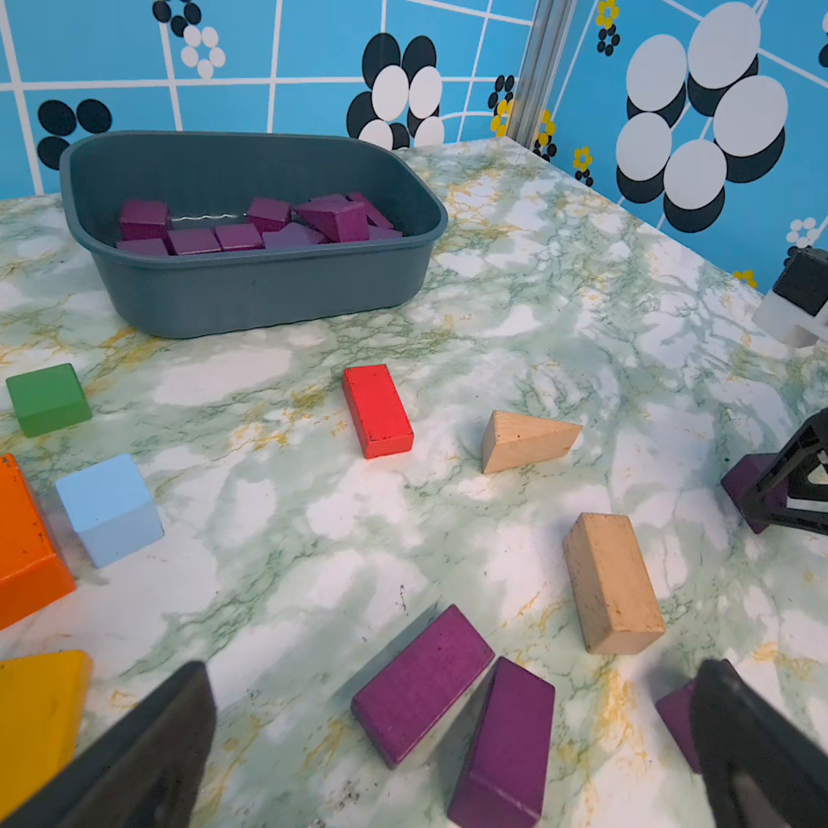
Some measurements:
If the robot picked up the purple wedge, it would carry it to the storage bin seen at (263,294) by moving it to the left in the frame.
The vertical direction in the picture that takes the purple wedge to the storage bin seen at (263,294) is up.
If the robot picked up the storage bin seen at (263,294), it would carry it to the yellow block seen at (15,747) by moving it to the left in the frame.
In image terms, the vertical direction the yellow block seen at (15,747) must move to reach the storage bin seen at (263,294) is up.
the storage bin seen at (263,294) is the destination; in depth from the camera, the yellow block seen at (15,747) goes farther
